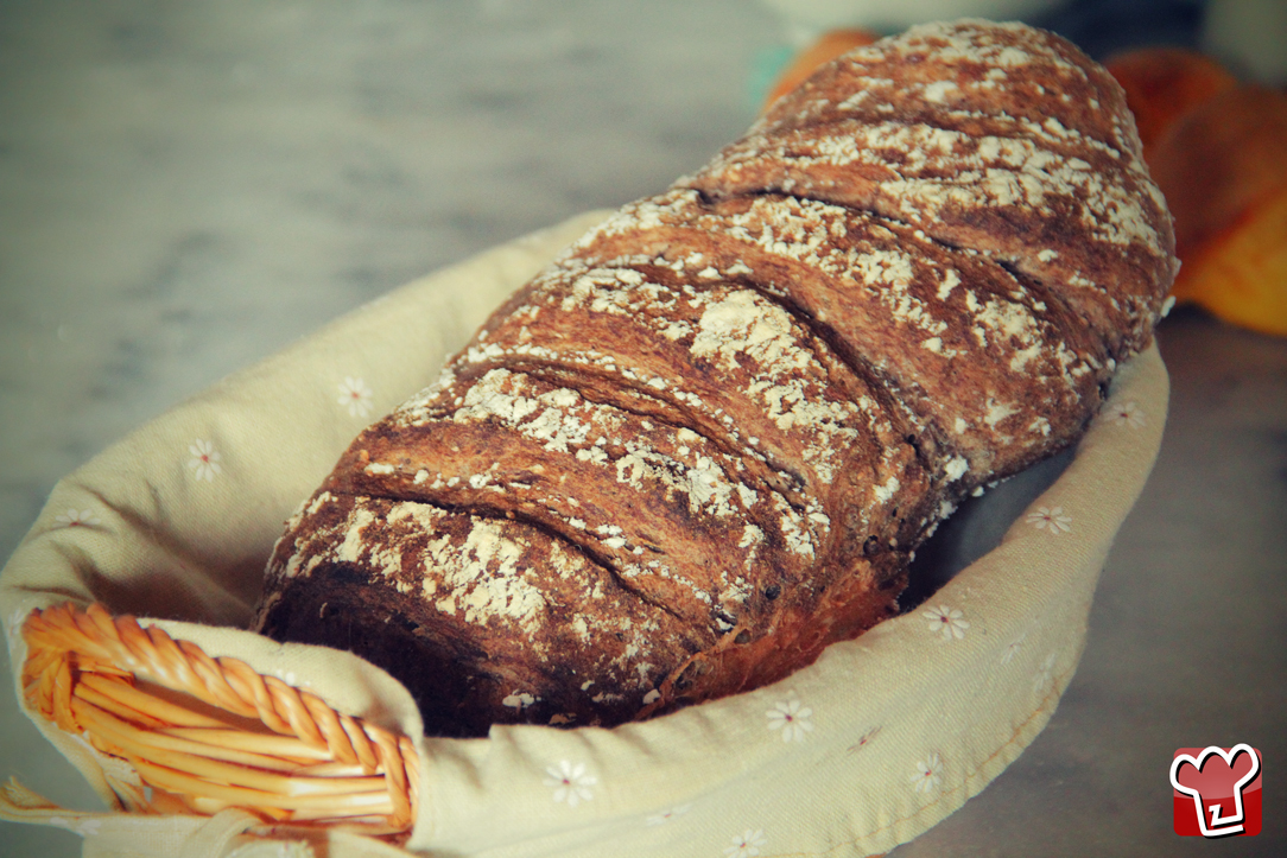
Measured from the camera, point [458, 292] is 40 centimeters away.
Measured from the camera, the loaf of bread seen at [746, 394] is 29 centimeters away.
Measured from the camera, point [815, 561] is 29 centimeters away.
